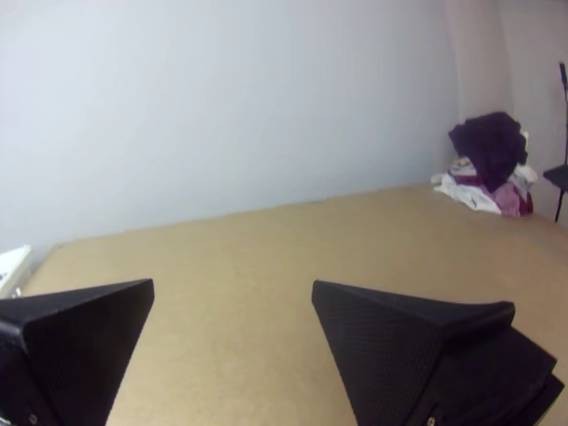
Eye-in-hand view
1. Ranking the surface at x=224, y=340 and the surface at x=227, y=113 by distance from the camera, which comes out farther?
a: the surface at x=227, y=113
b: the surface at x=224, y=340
a: the surface at x=227, y=113
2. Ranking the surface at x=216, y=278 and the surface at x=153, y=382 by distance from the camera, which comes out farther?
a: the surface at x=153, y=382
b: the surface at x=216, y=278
b: the surface at x=216, y=278
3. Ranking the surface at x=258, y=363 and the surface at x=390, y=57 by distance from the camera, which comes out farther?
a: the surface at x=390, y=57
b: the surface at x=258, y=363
a: the surface at x=390, y=57
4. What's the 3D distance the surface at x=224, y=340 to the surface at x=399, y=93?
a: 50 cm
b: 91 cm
b: 91 cm
